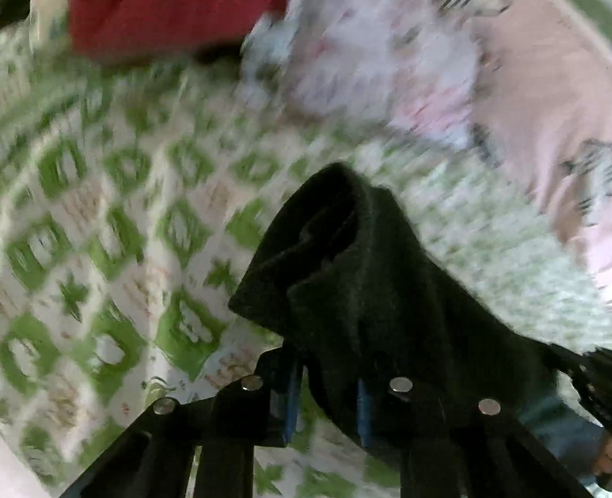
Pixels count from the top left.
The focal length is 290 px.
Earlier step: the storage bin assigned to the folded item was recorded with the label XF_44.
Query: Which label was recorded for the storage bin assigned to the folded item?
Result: XF_44
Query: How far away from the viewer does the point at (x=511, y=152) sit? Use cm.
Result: 46.1 centimetres
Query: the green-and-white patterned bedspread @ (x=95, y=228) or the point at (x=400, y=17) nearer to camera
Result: The green-and-white patterned bedspread @ (x=95, y=228)
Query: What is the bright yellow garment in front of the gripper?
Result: The garment or cloth in front of the gripper is not bright yellow; it is a very dark colour, close to black.
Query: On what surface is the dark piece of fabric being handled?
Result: On a patterned bedspread
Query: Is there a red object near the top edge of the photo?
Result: Yes, there is
